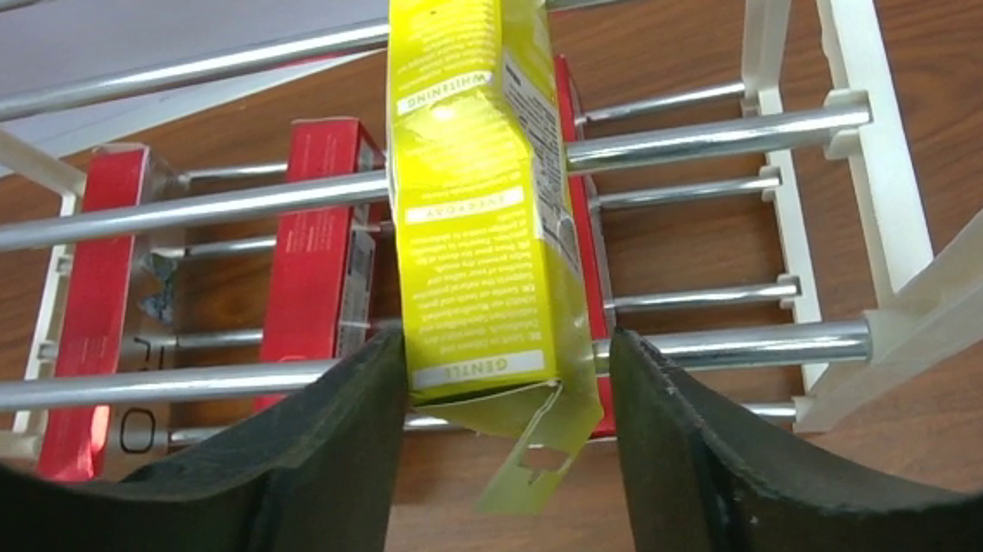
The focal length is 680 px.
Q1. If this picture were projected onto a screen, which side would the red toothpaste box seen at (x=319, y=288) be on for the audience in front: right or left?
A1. left

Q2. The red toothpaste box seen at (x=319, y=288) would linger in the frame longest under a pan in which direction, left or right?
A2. left

